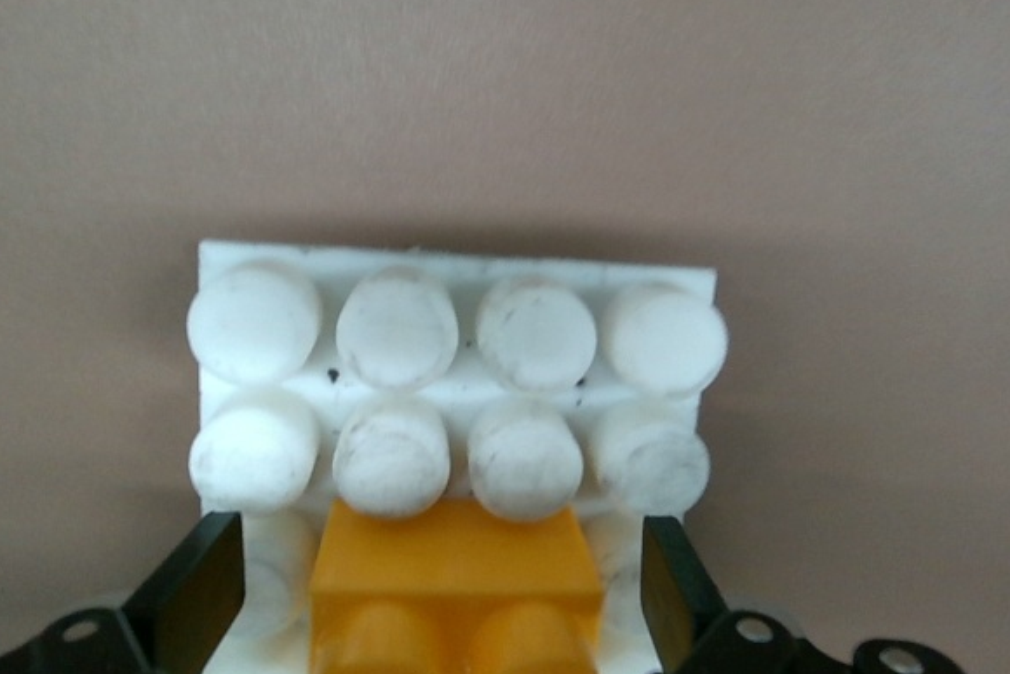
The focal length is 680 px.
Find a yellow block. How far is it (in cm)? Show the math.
Pixel: (450, 596)
Opposite edges: (310, 592), (601, 592)
Apparent size = 601 - 310 = 291 px
Real size: about 5.9 cm
Depth = focal length * real size / apparent size = 680 * 5.9 / 291 = 13.8 cm
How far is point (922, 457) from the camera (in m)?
0.202
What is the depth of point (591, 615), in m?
0.141
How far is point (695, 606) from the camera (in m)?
0.114
